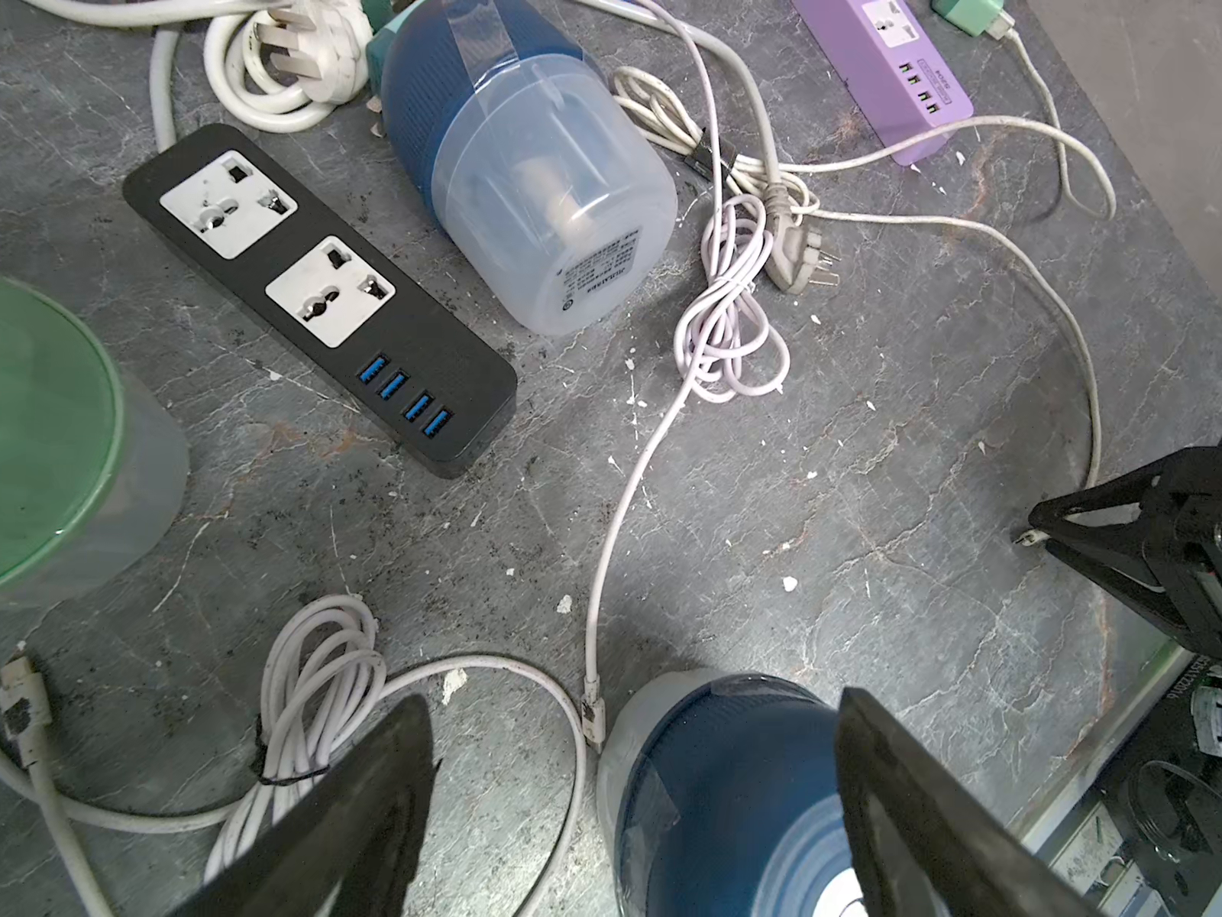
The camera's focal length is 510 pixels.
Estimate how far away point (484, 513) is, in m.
0.22
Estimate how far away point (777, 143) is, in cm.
32.6
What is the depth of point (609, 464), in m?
0.24
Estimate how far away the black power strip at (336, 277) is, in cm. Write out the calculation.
Actual size ≈ 4.8 cm
Endpoints: (284, 338), (368, 242)
Size in the image = √((368 - 284)² + (338 - 242)²) = 128 px
Distance = focal length · actual size / size in the image = 510 · 4.8 / 128 = 19.1 cm
